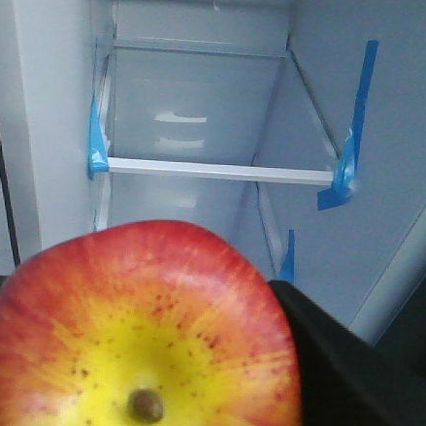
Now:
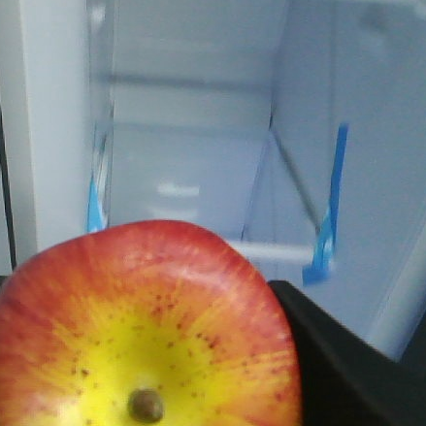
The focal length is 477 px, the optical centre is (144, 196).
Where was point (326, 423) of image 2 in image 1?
on the gripper
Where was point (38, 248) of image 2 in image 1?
[32, 166]
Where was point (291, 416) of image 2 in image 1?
on the gripper
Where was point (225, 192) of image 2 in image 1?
[236, 118]
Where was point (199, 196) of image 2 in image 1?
[209, 123]
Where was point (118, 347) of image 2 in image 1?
moved
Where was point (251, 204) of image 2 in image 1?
[264, 130]
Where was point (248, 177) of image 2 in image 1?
[262, 101]
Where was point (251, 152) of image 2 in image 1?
[266, 74]
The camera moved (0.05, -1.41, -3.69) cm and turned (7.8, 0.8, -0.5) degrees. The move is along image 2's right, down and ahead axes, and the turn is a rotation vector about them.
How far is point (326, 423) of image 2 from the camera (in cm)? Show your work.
In image 1: it moves with the camera, so can't triangulate
Depth ≈ 6.2 cm
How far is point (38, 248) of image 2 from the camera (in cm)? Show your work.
In image 1: (32, 166)
Lens distortion: small
With the camera's turn undone = (32, 166) rotated by (-7.8, -0.8, 0.5) degrees = (25, 230)
Disparity in y = 230 - 248 = -18 px
Pixels from centre = 230 - 196 = 34 px
Depth = (focal length * move down - pixels from centre * move ahead) / disparity = (477 * (-1.41) - 34 * (-3.69)) / (-18) = (-672.57 - (-125.46)) / (-18) = -547.11 / (-18) = 30.4 cm
